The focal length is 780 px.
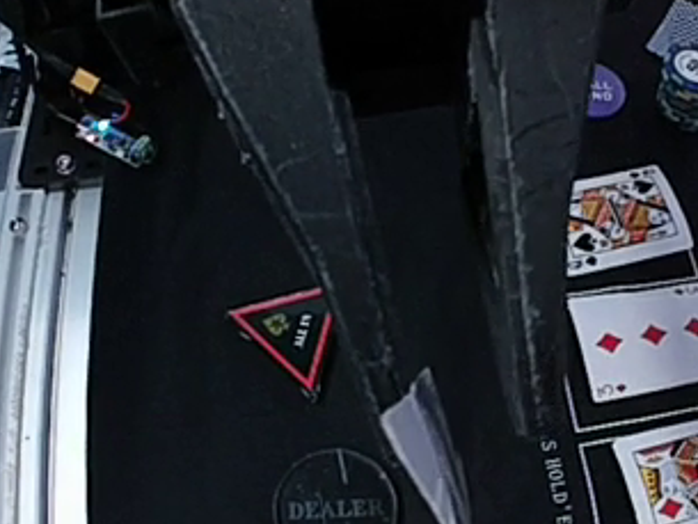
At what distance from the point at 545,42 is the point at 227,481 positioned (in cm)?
31.4

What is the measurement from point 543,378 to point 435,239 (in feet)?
1.063

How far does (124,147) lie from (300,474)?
220 mm

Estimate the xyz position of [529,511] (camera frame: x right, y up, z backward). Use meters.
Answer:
(0.086, -0.122, -0.361)

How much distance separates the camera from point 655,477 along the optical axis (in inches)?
14.14

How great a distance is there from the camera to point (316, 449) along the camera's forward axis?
1.250 feet

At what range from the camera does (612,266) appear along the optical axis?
422 millimetres

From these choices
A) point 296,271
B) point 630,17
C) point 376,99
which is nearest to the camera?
point 376,99

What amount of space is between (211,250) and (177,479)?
0.422 feet

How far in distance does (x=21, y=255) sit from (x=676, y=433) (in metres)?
0.381

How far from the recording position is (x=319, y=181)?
0.108m

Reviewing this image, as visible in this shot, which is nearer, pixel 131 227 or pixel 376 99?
pixel 376 99

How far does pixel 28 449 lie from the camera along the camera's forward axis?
38.5cm

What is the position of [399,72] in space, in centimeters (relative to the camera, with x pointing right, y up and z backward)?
(1.0, 3.8, -15.5)

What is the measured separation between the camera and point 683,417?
37.9 cm

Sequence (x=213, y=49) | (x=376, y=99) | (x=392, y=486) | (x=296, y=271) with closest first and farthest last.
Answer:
(x=213, y=49) → (x=376, y=99) → (x=392, y=486) → (x=296, y=271)

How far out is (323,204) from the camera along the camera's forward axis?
10.8 cm

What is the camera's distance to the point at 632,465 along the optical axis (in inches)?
14.32

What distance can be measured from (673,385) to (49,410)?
1.095 ft

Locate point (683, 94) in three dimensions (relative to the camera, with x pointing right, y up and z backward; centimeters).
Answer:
(20.0, 10.3, -43.5)

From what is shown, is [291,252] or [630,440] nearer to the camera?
[630,440]

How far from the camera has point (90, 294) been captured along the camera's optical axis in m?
0.425

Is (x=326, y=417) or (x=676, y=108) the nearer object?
(x=326, y=417)
